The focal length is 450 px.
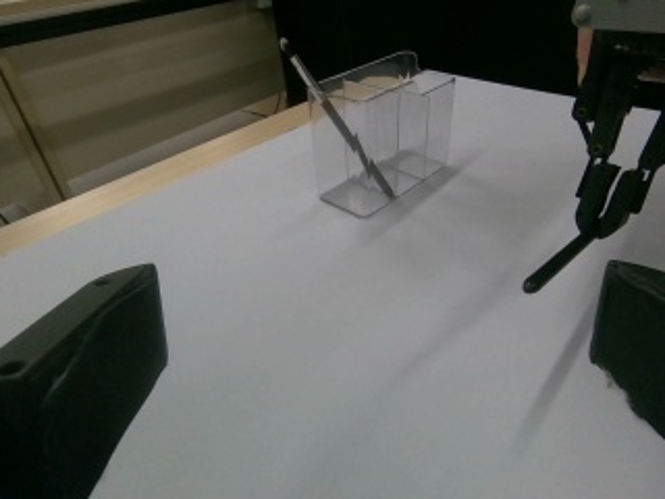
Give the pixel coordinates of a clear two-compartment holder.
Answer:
(391,134)

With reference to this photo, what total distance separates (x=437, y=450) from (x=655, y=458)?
3.91 inches

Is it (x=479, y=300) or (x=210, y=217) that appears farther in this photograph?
(x=210, y=217)

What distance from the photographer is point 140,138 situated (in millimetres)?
1481

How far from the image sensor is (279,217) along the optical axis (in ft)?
1.271

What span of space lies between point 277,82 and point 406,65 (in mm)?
1511

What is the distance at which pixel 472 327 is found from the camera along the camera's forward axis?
27.7 centimetres

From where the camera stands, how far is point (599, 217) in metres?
0.256

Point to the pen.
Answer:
(557, 260)

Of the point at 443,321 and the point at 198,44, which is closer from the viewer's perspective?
the point at 443,321

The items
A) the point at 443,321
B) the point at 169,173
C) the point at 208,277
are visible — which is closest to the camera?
the point at 443,321

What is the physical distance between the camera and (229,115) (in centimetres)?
171.2

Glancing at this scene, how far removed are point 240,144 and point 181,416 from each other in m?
0.394

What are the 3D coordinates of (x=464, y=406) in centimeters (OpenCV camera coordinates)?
(6.9, 8.2, 23.4)

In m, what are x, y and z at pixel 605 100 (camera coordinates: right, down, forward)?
(0.146, -0.080, 0.240)

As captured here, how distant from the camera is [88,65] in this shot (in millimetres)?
1287

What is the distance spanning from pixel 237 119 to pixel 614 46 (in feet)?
5.429

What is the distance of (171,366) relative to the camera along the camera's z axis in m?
0.266

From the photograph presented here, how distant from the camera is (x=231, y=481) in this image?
0.690 feet
